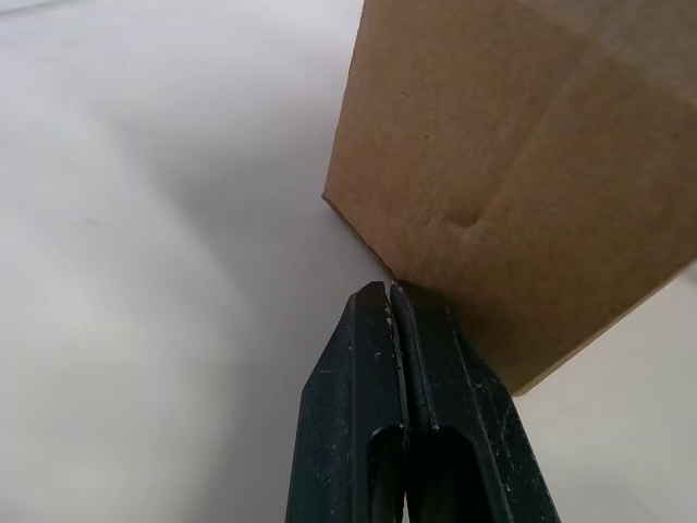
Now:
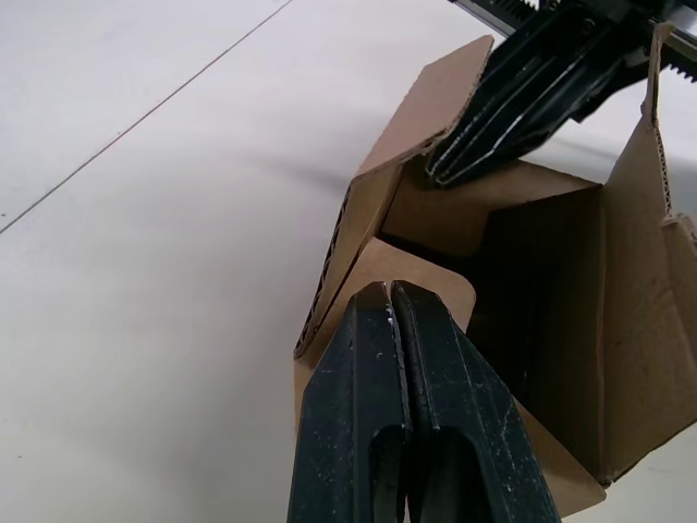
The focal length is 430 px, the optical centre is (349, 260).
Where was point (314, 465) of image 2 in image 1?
on the gripper
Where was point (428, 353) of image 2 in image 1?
on the gripper
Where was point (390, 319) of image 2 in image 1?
on the gripper
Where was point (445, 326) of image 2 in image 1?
on the gripper
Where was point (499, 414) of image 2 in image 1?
on the gripper
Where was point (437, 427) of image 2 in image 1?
on the gripper
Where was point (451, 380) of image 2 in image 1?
on the gripper
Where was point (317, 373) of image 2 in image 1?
on the gripper
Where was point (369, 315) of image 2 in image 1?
on the gripper
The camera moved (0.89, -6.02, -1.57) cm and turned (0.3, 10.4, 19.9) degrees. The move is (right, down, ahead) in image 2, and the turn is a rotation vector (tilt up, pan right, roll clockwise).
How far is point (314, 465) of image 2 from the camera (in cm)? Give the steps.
Same point in image 1: it moves with the camera, so can't triangulate
Estimated depth ≈ 5.4 cm
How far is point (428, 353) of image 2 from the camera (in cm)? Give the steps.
Same point in image 1: it moves with the camera, so can't triangulate
Estimated depth ≈ 6.5 cm
